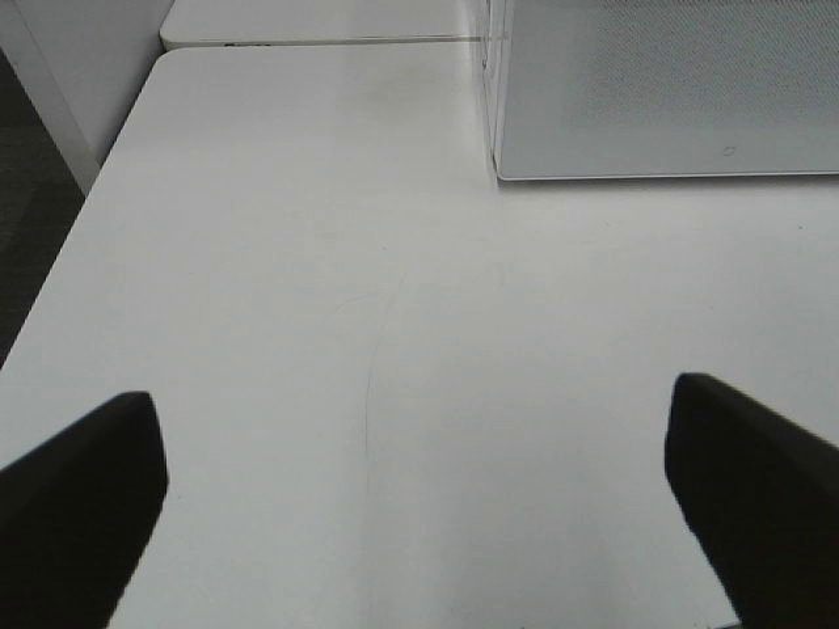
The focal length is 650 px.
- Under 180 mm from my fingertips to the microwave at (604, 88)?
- no
